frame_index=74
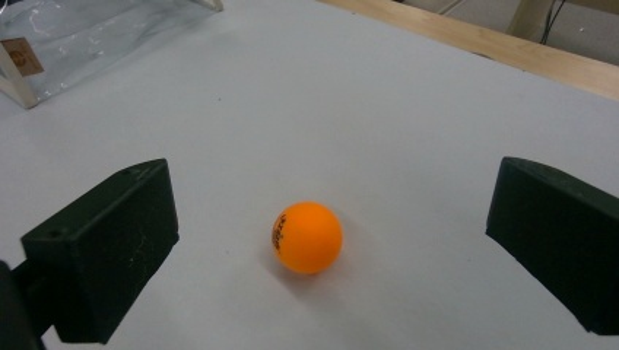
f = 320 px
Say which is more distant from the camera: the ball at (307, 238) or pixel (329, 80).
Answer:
Pixel (329, 80).
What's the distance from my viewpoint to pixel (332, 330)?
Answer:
Roughly 170 mm.
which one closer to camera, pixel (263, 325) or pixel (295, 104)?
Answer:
Pixel (263, 325).
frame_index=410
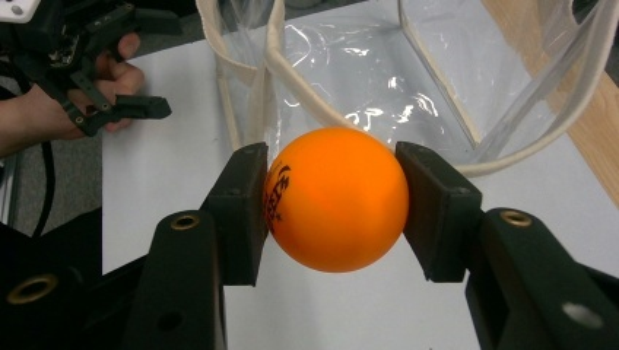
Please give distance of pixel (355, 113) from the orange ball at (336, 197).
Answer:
Roughly 286 mm.
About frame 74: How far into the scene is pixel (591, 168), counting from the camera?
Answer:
Roughly 229 mm.
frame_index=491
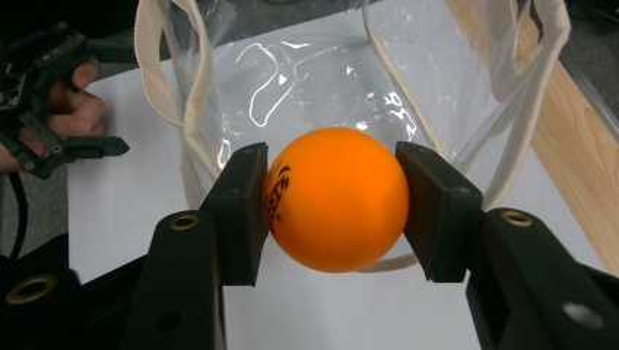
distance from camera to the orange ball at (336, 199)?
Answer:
Roughly 83 mm.
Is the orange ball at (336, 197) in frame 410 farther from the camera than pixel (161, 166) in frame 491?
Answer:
No.
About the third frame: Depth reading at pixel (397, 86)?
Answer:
Roughly 359 mm.
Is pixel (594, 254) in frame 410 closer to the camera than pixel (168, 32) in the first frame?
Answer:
Yes.
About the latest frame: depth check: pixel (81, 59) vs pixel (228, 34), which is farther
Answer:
Pixel (228, 34).
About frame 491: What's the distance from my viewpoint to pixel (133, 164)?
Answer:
Roughly 357 mm.
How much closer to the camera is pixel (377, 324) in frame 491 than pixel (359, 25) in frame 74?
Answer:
90 mm.
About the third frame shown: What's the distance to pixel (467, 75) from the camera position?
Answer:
Roughly 359 mm.
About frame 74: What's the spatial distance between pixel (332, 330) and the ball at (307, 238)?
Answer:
Roughly 52 mm.
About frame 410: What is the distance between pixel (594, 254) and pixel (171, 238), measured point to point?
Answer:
Roughly 367 mm.
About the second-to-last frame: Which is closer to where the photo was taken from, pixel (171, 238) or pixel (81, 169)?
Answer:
Pixel (171, 238).
